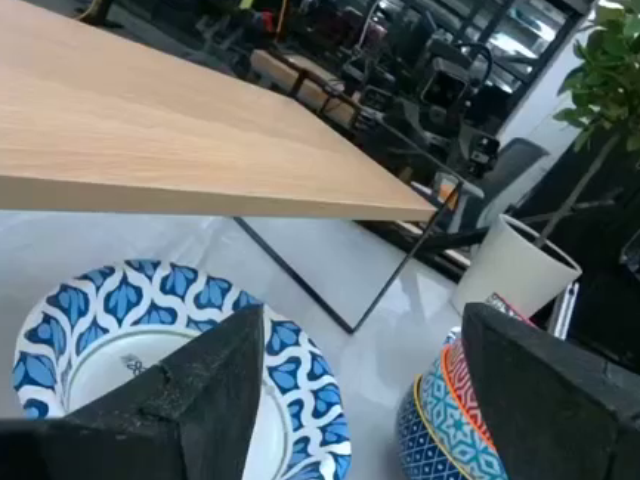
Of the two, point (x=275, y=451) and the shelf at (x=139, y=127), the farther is point (x=275, y=451).
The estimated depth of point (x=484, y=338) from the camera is 9.4 centimeters.
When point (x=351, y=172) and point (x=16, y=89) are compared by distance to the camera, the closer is point (x=16, y=89).
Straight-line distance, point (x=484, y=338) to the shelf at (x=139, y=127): 17.6 centimeters.
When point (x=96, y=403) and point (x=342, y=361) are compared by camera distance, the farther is point (x=342, y=361).
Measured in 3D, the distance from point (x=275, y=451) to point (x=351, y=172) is 20.2 centimeters.
